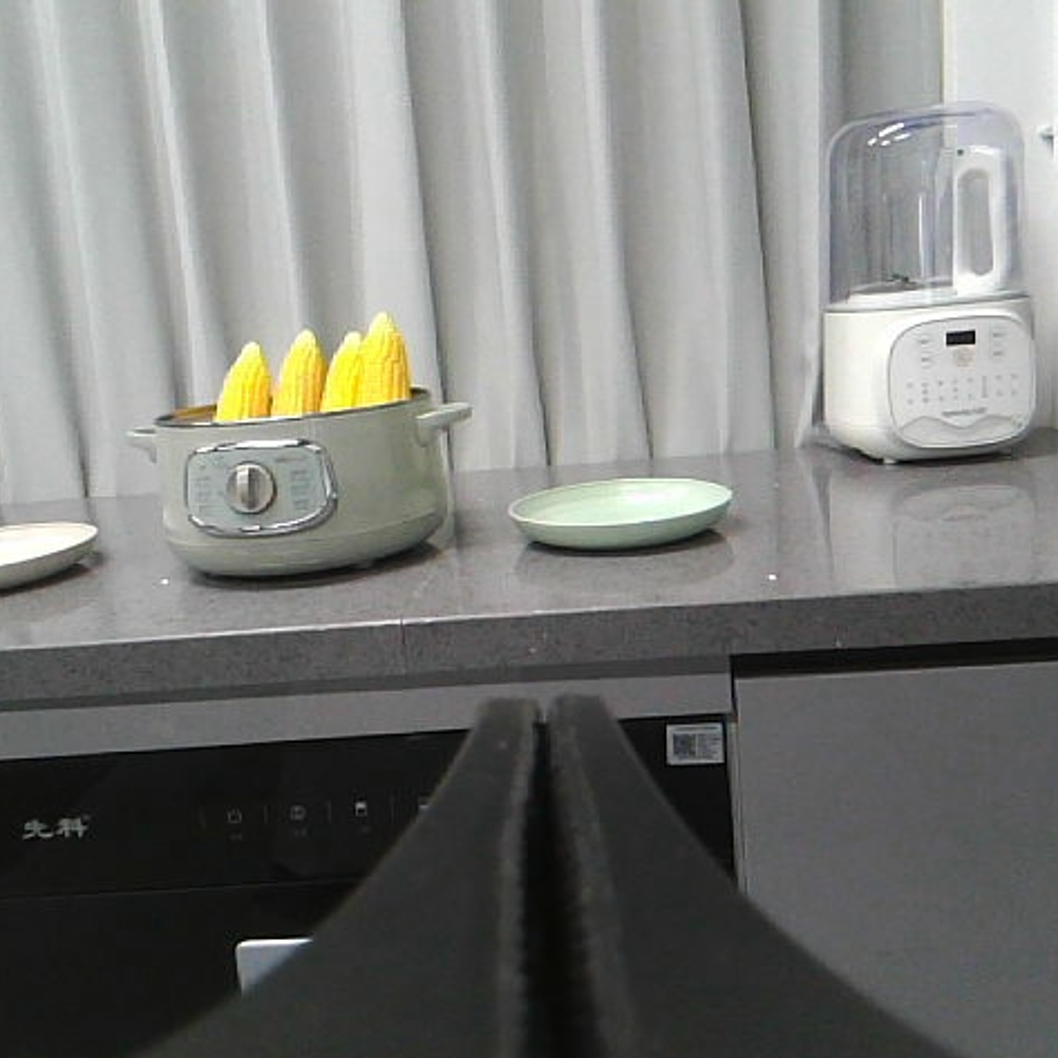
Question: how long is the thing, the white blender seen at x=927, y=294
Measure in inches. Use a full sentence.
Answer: The longest side of the white blender seen at x=927, y=294 is approximately 14.3 in.

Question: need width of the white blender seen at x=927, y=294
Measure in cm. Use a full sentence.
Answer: Width-wise, the white blender seen at x=927, y=294 comes in at 22.5 cm.

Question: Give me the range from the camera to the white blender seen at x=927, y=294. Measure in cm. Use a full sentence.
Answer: In this image, the depth of the white blender seen at x=927, y=294 is roughly 117.5 cm.

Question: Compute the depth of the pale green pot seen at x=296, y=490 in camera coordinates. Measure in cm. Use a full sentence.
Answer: In this image, the depth of the pale green pot seen at x=296, y=490 is roughly 86.6 cm.

